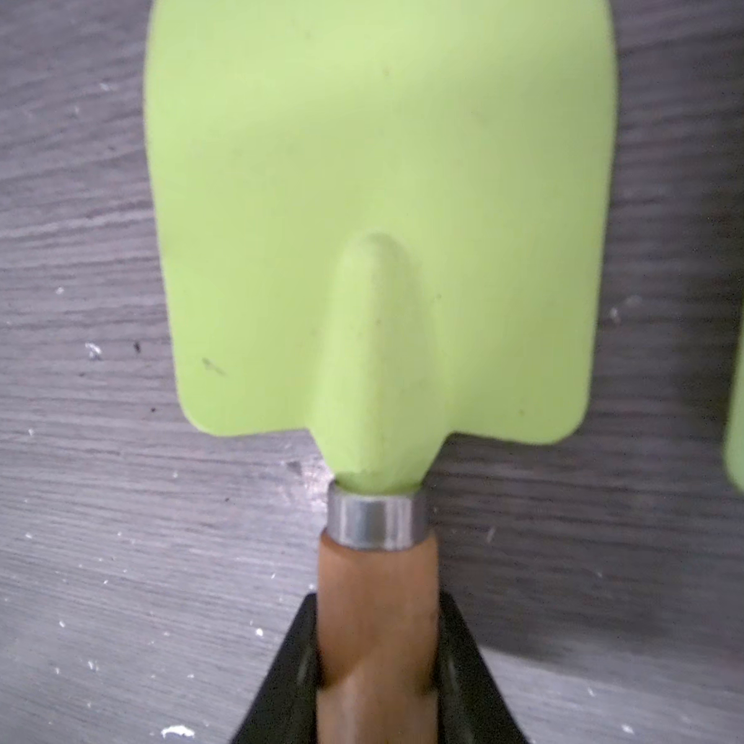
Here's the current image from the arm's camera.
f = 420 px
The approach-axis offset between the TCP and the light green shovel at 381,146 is 1.2 centimetres.
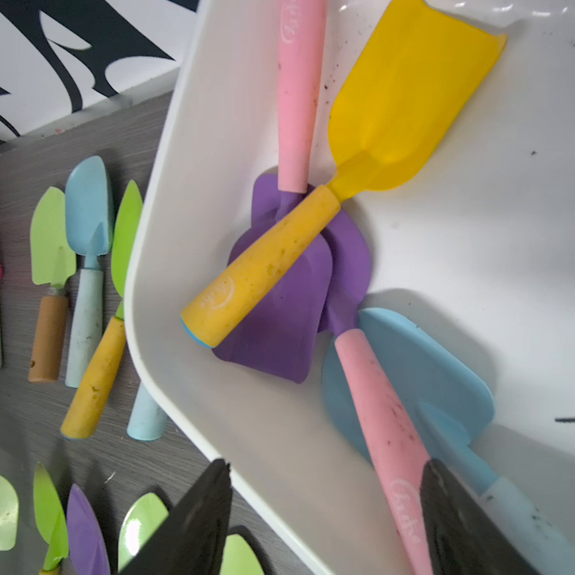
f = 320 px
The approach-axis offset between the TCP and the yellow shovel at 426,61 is 11.7 centimetres.
